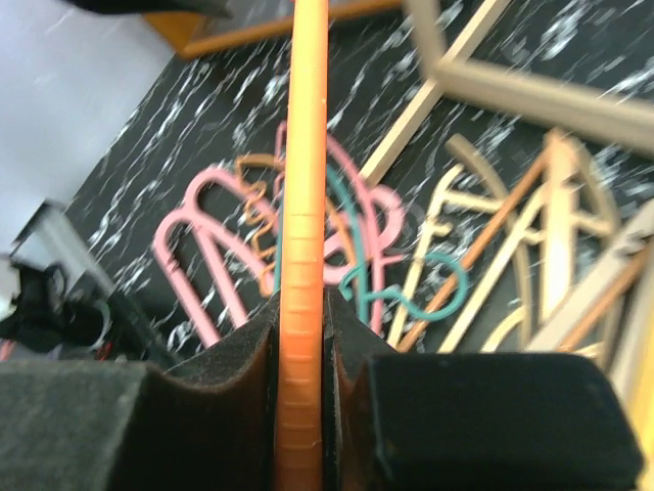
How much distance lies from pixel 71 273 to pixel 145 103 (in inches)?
12.06

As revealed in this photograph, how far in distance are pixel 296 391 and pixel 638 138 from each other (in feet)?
1.212

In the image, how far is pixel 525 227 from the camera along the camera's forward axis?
0.336 metres

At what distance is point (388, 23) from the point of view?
50.8cm

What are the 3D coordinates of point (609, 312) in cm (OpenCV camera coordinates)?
(21.4, 4.8, 30.3)

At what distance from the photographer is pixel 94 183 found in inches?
26.47

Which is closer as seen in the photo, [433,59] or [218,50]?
[433,59]

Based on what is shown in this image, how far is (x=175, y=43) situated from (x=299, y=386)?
68.0 cm

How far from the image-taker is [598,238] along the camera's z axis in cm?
33.2

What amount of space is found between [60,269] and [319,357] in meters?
0.685

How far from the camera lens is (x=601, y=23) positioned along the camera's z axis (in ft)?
1.286

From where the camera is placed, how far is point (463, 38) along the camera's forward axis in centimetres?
42.7

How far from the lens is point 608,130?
33.5 cm

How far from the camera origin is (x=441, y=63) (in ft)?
1.309

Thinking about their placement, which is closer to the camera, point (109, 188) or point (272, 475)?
point (272, 475)

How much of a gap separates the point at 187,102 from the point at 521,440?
0.693m

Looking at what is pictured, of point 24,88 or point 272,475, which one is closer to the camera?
point 272,475

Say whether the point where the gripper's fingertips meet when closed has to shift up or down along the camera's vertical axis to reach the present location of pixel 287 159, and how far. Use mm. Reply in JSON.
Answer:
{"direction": "up", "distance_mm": 41}

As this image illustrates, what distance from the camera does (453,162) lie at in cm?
41.1

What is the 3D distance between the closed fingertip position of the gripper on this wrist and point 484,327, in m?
0.253

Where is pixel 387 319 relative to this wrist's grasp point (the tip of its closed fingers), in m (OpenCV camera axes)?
(0.065, 0.050, 0.235)

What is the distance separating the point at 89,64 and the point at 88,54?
0.051 ft

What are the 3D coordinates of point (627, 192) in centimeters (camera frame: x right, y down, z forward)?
(25.3, -4.7, 33.5)

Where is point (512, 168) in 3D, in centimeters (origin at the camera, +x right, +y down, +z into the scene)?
(17.7, -7.8, 38.3)

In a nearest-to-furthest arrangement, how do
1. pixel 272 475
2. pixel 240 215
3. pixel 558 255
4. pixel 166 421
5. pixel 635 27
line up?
pixel 166 421 → pixel 272 475 → pixel 558 255 → pixel 635 27 → pixel 240 215

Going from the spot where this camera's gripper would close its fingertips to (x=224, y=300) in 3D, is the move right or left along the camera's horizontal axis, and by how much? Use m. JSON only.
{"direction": "left", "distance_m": 0.115}

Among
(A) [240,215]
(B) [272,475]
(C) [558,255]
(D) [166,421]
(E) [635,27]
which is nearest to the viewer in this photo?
(D) [166,421]
